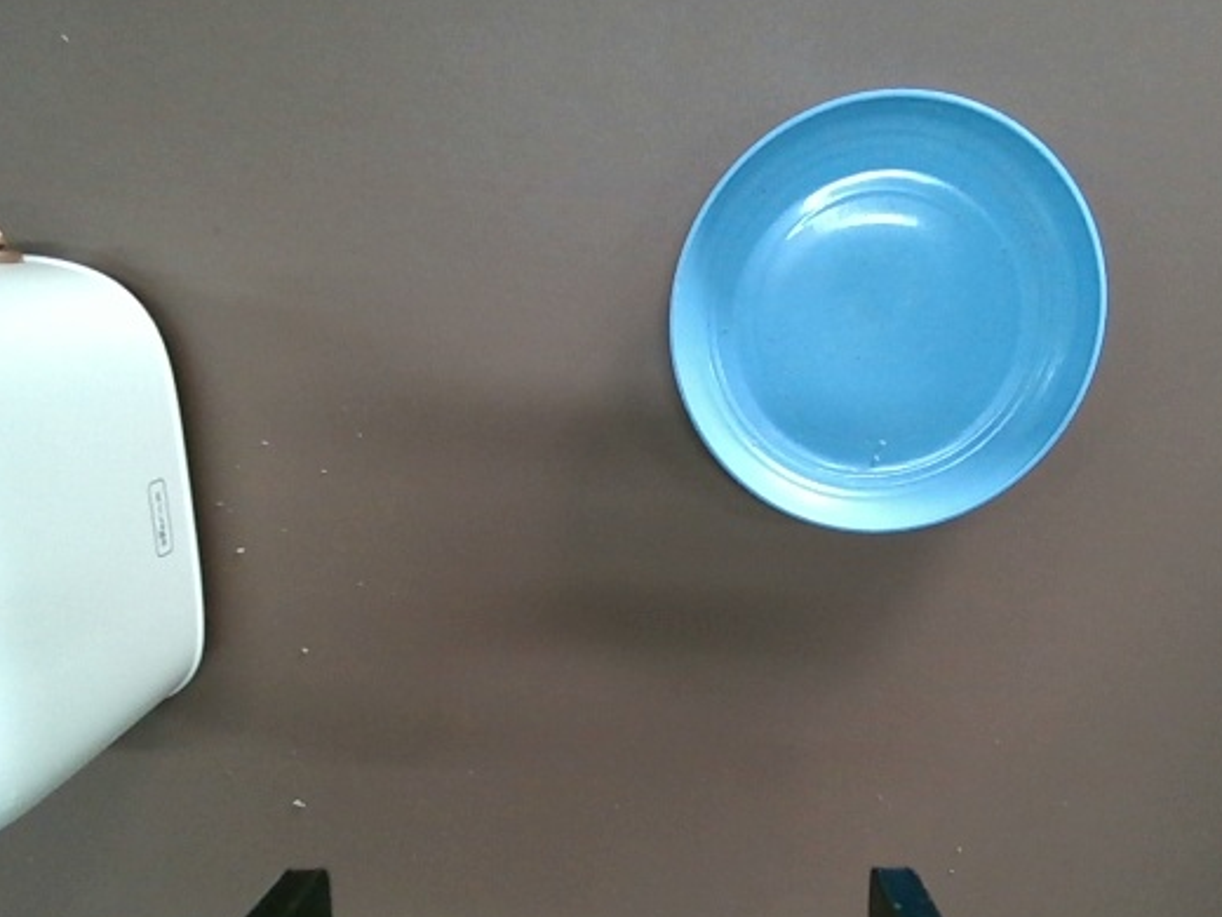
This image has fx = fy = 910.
In the photo, the blue plate at <891, 304> appears, relative to the white toaster, more to the right.
the on-screen vertical direction for getting the white toaster to the blue plate at <891, 304> is up
